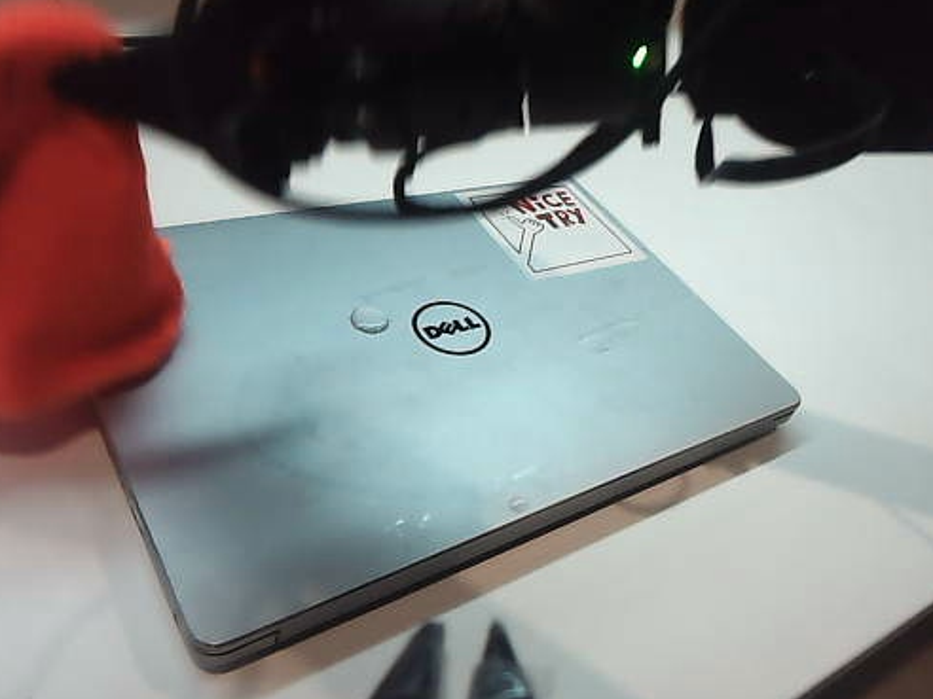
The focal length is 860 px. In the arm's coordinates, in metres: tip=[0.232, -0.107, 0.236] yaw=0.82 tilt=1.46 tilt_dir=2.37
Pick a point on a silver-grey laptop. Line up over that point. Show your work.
Silver-grey laptop: at (384, 404)
Where the gripper would land: below the picture
Gap right in the picture ≈ -0.030 m
Gap up in the picture ≈ 0.237 m
Picture right, in the arm's axes = (cos(yaw), sin(yaw)) = (cos(0.82), sin(0.82)) = (0.682, 0.731)
Picture up, in the arm's axes = (-sin(yaw), cos(yaw)) = (-0.731, 0.682)
Move = gap right × picture right + gap up × picture up = -0.030 × (0.682, 0.731) + 0.237 × (-0.731, 0.682) = (-0.194, 0.140) m
Target = tip + move = (0.232, -0.107) + (-0.194, 0.140) = (0.038, 0.033) m
Distance to move = √((-0.194)² + 0.140²) = 0.239 m
Lined up before moving (within 0.02 m)? 0.239 ≥ 0.02, so no
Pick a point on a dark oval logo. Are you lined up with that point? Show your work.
Dark oval logo: at (450, 328)
Where the gripper would land: below the picture
Gap right in the picture ≈ -0.006 m
Gap up in the picture ≈ 0.298 m
Picture right, in the arm's axes = (cos(yaw), sin(yaw)) = (cos(0.82), sin(0.82)) = (0.682, 0.731)
Picture up, in the arm's axes = (-sin(yaw), cos(yaw)) = (-0.731, 0.682)
Move = gap right × picture right + gap up × picture up = -0.006 × (0.682, 0.731) + 0.298 × (-0.731, 0.682) = (-0.222, 0.199) m
Target = tip + move = (0.232, -0.107) + (-0.222, 0.199) = (0.010, 0.092) m
Distance to move = √((-0.222)² + 0.199²) = 0.298 m
Lined up (within 0.02 m)? 0.298 ≥ 0.02, so no
